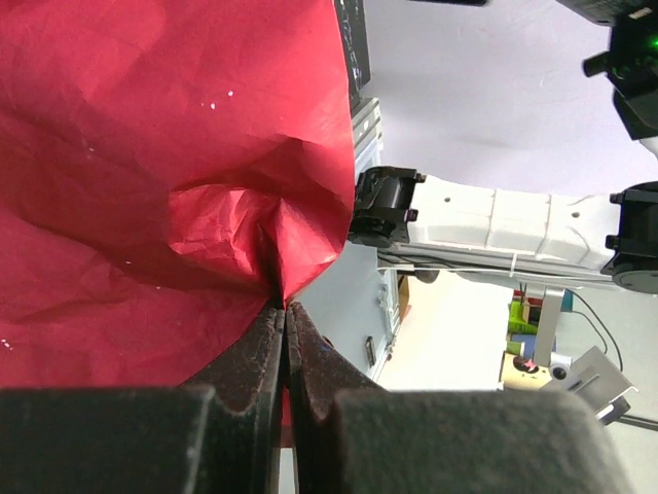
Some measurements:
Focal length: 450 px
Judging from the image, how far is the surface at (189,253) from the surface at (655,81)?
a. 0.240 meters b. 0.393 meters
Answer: a
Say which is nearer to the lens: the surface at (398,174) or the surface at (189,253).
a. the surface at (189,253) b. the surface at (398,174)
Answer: a
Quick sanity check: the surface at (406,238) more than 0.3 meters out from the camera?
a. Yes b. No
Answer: a
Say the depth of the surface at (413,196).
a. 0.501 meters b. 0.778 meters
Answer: a
